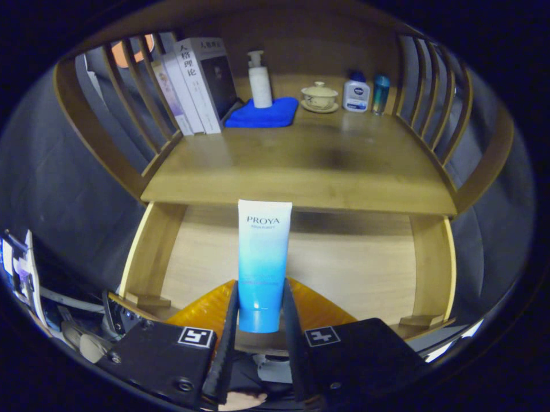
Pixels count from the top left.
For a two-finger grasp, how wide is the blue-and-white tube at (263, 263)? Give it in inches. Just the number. 1.3
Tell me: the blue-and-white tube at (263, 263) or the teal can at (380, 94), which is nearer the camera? blue-and-white tube
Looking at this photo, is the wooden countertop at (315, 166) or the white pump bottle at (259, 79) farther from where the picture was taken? white pump bottle
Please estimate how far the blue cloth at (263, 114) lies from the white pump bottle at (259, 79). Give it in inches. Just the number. 4.2
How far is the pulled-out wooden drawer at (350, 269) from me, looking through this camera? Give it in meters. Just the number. 0.273
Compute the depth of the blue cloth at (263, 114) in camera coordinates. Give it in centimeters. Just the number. 34.9
